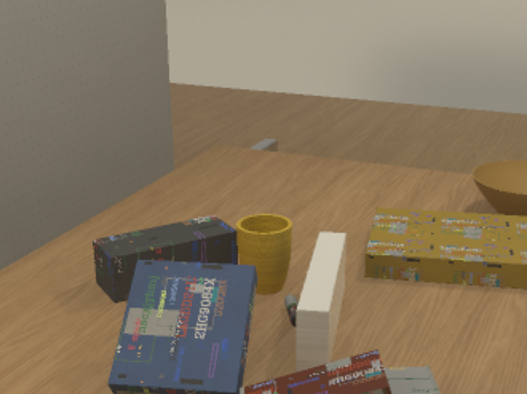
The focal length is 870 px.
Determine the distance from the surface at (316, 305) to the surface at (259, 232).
21.7 centimetres

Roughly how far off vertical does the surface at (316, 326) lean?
0°

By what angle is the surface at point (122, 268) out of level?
90°

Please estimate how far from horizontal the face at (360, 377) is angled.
16°

